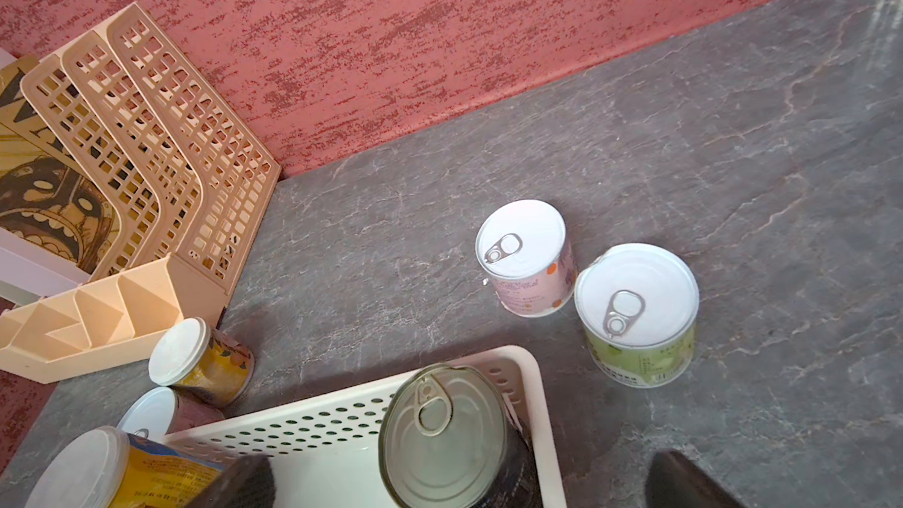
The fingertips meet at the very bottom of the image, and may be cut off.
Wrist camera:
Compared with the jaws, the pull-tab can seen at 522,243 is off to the right.
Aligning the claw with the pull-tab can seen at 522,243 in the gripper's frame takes 5.4 cm right and 5.8 cm down.
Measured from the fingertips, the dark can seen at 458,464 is 12.0 cm away.
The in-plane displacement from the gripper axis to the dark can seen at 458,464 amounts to 0.1 cm right and 9.4 cm down.
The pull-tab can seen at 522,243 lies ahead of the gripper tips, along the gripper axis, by 23.7 cm.
